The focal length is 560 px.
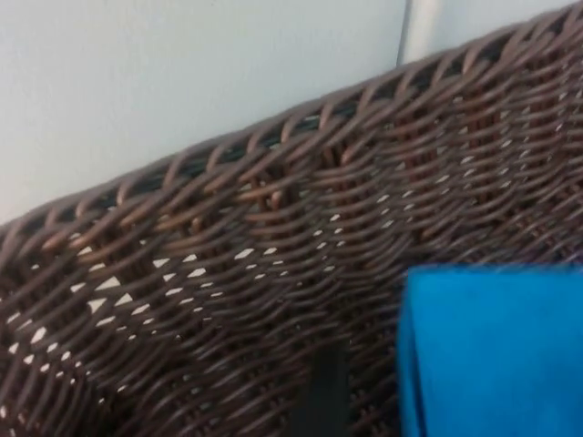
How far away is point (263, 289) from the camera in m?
0.183

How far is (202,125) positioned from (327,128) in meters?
0.056

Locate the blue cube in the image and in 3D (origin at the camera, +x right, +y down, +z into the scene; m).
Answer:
(491, 350), at (0.043, 0.027, 0.123)

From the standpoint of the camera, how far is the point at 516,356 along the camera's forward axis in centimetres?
12.2

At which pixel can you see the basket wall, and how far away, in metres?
(274, 228), 0.167 metres

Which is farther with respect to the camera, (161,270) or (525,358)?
(161,270)

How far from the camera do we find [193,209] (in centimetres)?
15.1

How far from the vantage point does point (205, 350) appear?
183 mm

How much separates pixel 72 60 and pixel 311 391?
112mm

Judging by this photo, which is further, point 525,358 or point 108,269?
point 108,269

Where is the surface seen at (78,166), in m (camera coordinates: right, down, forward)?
(-0.071, -0.021, 0.184)

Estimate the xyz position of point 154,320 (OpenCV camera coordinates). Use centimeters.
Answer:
(-4.3, 2.8, 17.2)

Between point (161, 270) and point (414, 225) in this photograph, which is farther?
point (414, 225)

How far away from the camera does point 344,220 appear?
0.581ft

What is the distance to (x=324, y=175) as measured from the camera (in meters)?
0.161

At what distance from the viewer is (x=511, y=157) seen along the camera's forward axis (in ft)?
0.629

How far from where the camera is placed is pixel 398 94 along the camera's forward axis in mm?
160

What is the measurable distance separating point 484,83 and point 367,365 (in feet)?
0.307

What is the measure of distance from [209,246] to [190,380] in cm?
4.7
